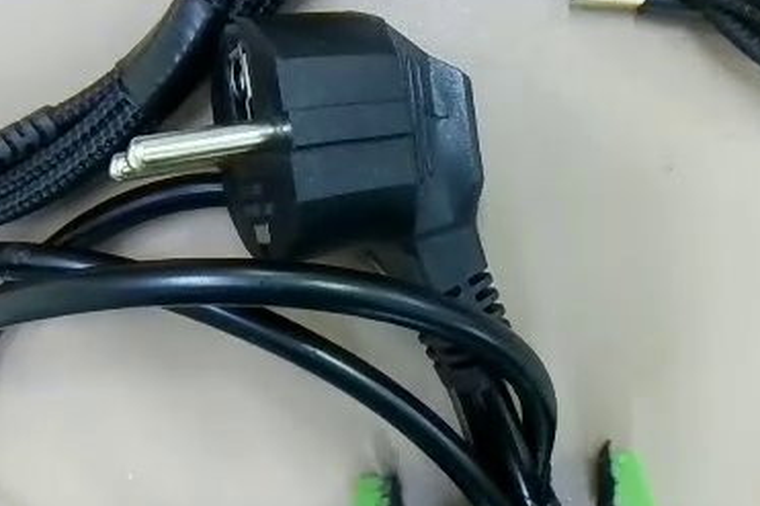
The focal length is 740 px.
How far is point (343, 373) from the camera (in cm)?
12.8
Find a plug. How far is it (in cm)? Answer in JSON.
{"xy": [343, 146], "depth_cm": 9.8}
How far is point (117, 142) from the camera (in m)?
0.118
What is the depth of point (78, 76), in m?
0.125
